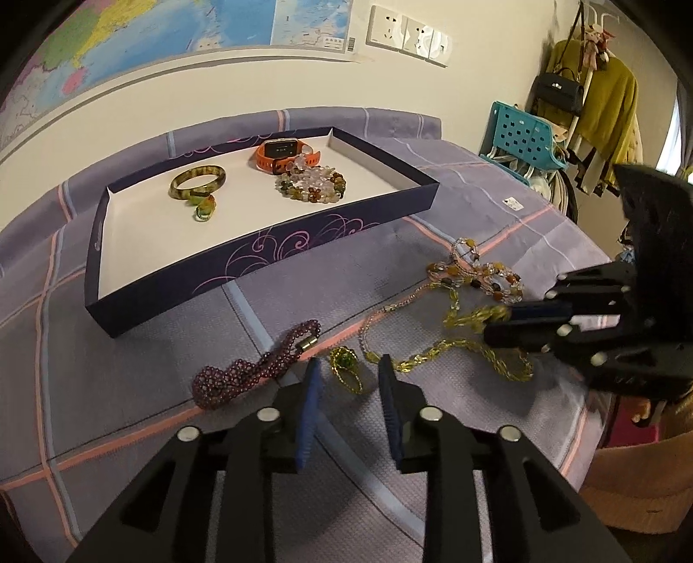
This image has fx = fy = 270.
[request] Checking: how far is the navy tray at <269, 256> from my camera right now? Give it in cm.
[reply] 16.7 cm
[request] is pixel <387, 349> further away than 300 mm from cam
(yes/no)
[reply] no
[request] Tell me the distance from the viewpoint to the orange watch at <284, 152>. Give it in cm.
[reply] 28.1 cm
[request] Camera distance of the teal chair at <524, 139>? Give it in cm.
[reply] 60.4 cm
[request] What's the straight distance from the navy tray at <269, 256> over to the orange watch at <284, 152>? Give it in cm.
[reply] 19.1 cm
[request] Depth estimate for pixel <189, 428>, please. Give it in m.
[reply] 0.065 m
